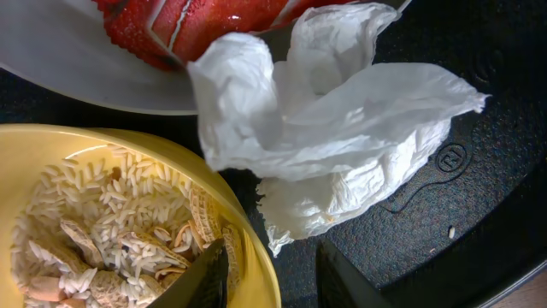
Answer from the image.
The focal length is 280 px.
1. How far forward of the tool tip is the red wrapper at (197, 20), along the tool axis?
22 mm.
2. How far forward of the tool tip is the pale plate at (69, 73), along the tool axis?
20 mm.
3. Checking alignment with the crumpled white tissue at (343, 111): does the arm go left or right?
Right.
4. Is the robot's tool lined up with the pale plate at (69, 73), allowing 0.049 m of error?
No.
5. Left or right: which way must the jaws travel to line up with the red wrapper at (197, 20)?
Left.
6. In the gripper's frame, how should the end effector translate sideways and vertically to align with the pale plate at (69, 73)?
65 mm to the left, 57 mm up.
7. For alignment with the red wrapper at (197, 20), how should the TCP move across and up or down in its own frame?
22 mm to the left, 72 mm up.
